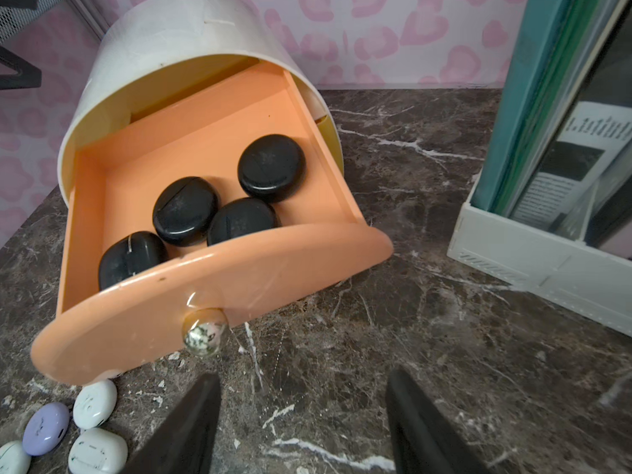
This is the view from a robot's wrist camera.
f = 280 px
**Is the gripper to the left of the lilac case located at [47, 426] in the image?
a. Yes
b. No**
b

**What forward advance puts the fingertips level with the lilac case?
a. 269 mm
b. 539 mm
c. 134 mm**
c

**I'm the arm. In my wrist camera, how far is the lilac case above or below where I'm pointing?
a. down 253 mm
b. up 253 mm**
a

